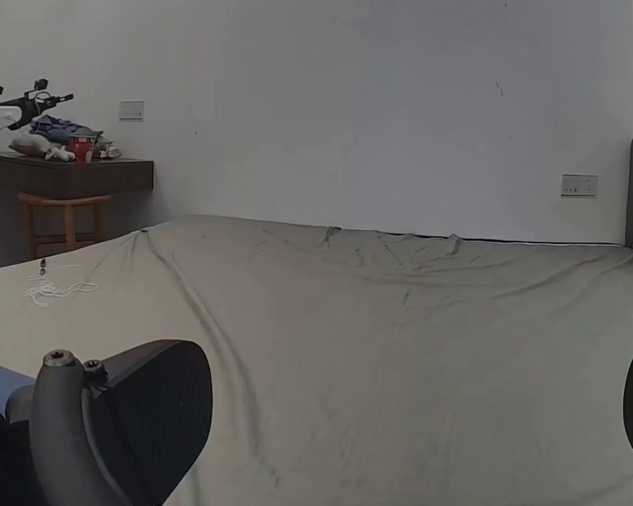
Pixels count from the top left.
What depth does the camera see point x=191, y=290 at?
0.844 metres.
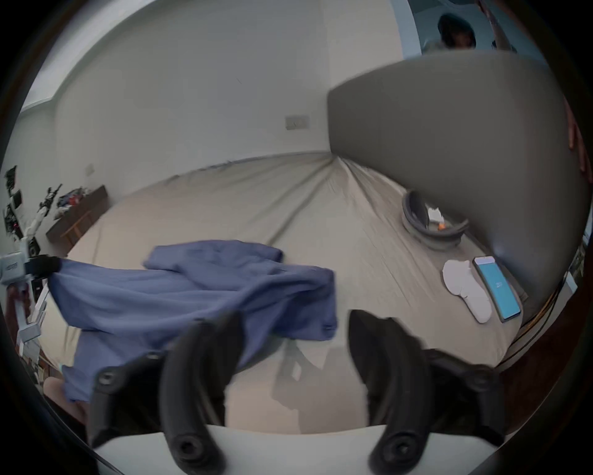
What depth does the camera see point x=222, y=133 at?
1.090 metres.
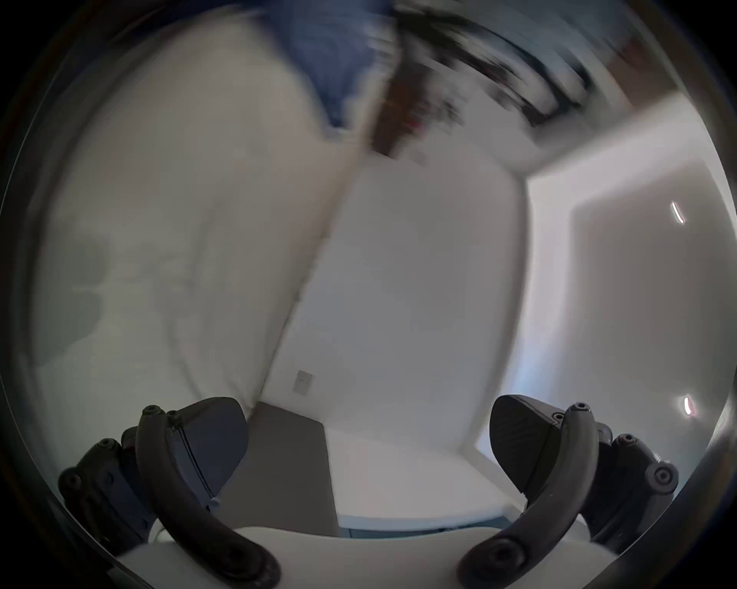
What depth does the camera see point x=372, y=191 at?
1.138 metres.
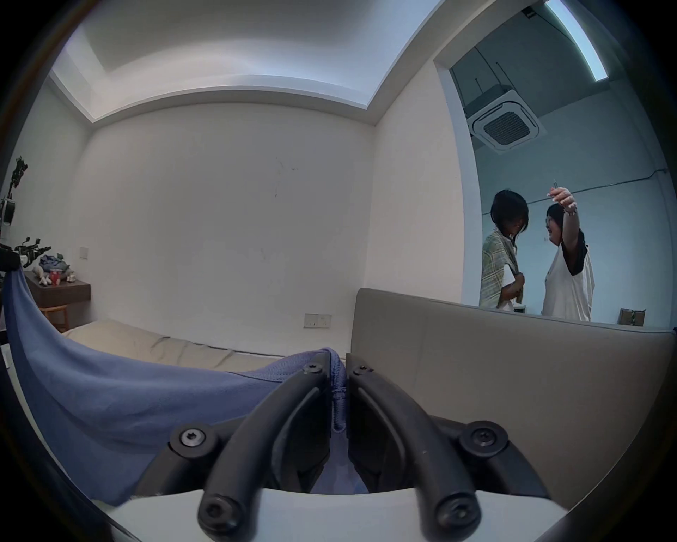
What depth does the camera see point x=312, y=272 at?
1.267 metres.
